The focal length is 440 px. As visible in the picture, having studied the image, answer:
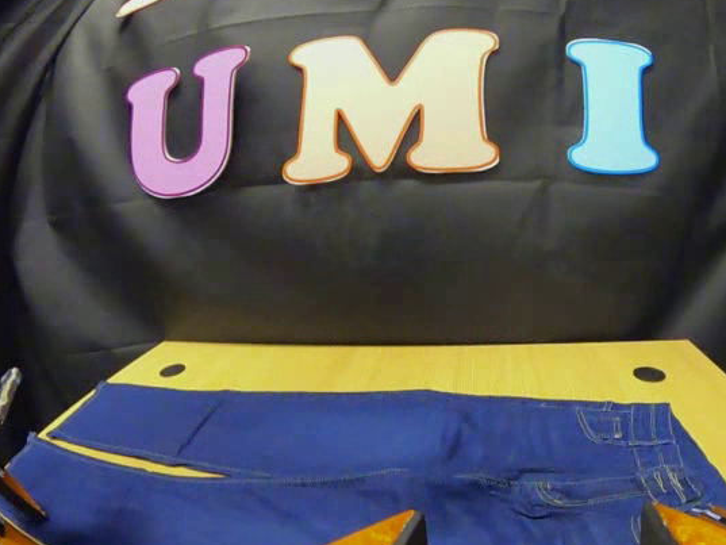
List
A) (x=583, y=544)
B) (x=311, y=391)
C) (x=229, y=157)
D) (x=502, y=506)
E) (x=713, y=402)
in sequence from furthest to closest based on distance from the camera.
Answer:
(x=229, y=157) > (x=311, y=391) > (x=713, y=402) > (x=502, y=506) > (x=583, y=544)

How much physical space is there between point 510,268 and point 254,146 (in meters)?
0.561

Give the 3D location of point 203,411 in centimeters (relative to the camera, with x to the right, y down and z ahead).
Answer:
(-25.9, 21.7, 60.7)

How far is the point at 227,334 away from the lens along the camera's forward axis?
0.907 meters

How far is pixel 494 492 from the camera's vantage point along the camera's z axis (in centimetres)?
36.4

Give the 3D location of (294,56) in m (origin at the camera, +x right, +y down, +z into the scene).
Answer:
(-0.178, -0.468, 0.754)

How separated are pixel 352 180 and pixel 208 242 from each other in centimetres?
32.4

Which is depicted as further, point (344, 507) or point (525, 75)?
point (525, 75)

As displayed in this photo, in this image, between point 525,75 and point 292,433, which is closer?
point 292,433

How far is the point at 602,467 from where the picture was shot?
0.364 metres

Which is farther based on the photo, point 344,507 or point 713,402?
point 713,402

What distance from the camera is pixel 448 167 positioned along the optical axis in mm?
756

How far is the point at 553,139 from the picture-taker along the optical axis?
72.5 centimetres

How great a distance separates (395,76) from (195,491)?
777 millimetres

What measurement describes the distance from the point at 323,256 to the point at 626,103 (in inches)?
26.48

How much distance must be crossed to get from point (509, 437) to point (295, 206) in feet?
1.931

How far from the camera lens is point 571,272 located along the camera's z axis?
29.88 inches

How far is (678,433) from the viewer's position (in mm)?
387

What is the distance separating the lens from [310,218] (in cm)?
81.8

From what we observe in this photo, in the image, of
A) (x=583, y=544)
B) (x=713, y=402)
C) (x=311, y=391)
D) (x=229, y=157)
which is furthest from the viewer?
(x=229, y=157)

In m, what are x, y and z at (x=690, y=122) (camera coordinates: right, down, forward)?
(0.619, -0.386, 0.666)

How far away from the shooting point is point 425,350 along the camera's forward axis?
2.633ft

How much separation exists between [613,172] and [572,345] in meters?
0.393
